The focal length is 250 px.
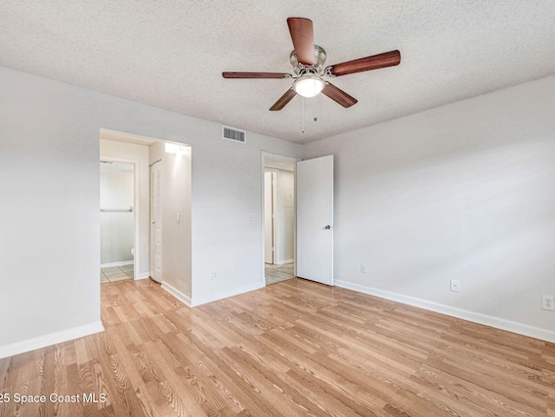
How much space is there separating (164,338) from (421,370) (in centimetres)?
226

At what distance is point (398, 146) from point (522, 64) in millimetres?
1385

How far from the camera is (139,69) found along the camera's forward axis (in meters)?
2.23

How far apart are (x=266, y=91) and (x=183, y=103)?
1000 millimetres

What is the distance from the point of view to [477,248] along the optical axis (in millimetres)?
2662

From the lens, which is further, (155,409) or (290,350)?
(290,350)

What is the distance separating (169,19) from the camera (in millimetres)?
1639

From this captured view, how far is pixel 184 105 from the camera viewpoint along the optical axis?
2935 mm

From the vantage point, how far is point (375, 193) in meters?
3.53

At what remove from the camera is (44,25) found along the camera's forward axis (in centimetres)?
172

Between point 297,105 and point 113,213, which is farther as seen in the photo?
point 113,213

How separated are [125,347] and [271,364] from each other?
133 cm

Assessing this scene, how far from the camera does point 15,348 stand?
2.21 m

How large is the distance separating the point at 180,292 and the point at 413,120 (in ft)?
12.6

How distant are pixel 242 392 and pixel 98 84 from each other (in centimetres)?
294

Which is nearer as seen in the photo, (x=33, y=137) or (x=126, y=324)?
(x=33, y=137)

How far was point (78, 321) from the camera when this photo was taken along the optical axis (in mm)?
2514

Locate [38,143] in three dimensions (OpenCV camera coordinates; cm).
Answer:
(-213, -58, 234)

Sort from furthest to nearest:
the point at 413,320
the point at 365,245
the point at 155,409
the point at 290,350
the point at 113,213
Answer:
the point at 113,213
the point at 365,245
the point at 413,320
the point at 290,350
the point at 155,409

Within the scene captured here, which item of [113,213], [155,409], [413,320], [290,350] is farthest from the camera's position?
[113,213]

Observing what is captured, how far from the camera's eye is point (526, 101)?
236 cm

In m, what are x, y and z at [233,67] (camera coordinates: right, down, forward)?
(-0.37, -1.19, 2.14)

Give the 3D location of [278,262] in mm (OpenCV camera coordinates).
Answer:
(47, 1215, 5630)
